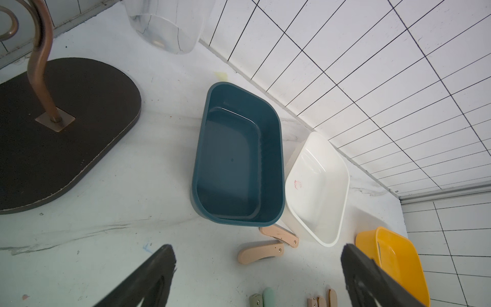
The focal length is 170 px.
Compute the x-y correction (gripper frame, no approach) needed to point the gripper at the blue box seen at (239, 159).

3.0 cm left, 8.5 cm down

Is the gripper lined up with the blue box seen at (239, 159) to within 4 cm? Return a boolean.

False

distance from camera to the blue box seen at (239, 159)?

36.3 cm

